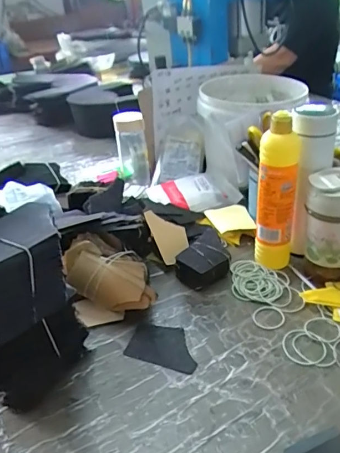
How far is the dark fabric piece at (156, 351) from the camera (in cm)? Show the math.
Opposite edges: (127, 344), (197, 365)
Physical span ≈ 9.1 cm
Span in the image = sqrt((197 - 127)^2 + (365 - 344)^2) = 73 px
Focal length ≈ 420 px
Distance from the camera = focal length * physical span / span in the image = 420 * 9.1 / 73 = 52.4 cm
